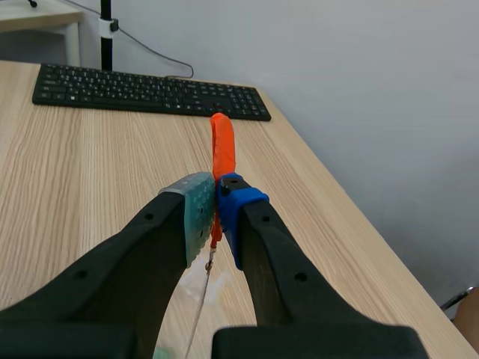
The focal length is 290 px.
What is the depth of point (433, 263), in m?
0.81
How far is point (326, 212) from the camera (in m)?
0.44
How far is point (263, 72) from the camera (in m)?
0.71
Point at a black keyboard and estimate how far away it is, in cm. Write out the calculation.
Location: (69, 86)
Edges: (36, 83), (262, 102)
Size in pixels = sqrt((262 - 36)**2 + (102 - 83)**2) = 227 px
Physical size ~ 41.3 cm
Distance = focal length * physical size / size in pixels = 290 * 41.3 / 227 = 52.8 cm
